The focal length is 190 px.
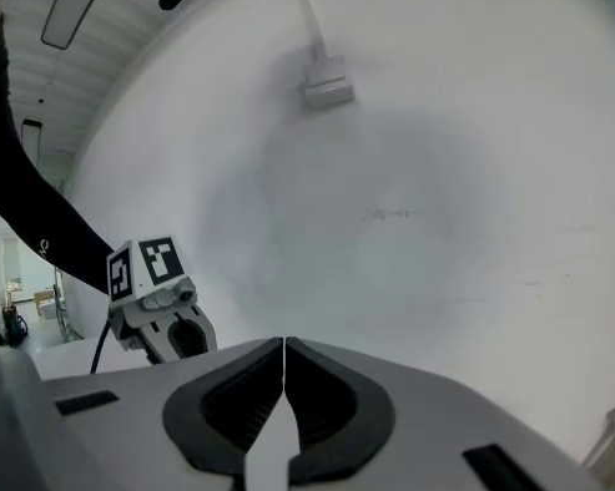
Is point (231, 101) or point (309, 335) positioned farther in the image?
point (231, 101)

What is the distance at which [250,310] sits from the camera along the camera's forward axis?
1.315ft

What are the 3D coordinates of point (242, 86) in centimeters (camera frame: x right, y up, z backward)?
(-15.6, 41.1, -38.4)

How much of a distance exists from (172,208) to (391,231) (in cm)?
57.4

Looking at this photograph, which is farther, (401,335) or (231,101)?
(231,101)

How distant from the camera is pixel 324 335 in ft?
1.137

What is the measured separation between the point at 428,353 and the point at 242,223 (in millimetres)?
450

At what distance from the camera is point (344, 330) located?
0.335 m

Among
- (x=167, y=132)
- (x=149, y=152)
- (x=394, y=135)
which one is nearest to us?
(x=394, y=135)

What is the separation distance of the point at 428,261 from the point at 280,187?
11.84 inches

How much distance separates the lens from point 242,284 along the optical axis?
1.325 feet

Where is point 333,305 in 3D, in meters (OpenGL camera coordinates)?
(0.050, -0.112, -0.341)

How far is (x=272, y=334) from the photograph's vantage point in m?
0.383

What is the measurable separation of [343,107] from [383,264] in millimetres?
301

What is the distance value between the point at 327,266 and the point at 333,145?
0.224 meters

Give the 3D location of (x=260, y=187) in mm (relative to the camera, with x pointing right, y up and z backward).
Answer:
(-98, 123, -380)

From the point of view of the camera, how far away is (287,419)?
318mm

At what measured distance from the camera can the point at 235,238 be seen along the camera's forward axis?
405mm

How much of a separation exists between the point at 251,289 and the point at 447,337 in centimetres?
39.6

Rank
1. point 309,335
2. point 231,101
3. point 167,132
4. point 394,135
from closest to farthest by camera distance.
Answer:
point 394,135, point 309,335, point 231,101, point 167,132

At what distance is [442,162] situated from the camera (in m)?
0.274

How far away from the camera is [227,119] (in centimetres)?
40.1

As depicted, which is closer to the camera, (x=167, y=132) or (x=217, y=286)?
(x=217, y=286)
